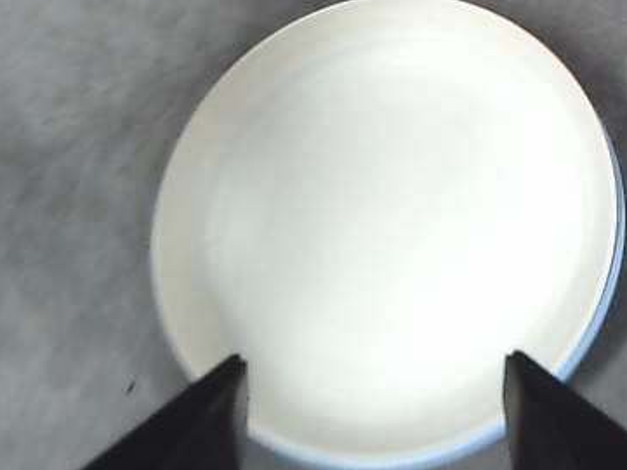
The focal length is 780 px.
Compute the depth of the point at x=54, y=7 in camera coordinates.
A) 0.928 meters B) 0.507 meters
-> B) 0.507 meters
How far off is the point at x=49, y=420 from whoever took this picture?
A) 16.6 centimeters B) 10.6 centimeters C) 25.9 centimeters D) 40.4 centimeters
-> D) 40.4 centimeters
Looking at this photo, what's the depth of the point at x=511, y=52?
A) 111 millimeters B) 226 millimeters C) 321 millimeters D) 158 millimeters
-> C) 321 millimeters
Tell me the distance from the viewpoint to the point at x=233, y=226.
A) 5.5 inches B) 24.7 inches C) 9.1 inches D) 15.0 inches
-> D) 15.0 inches
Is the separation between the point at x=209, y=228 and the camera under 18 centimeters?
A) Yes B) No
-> B) No
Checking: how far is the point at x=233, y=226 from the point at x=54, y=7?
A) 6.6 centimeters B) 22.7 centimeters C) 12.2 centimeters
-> B) 22.7 centimeters
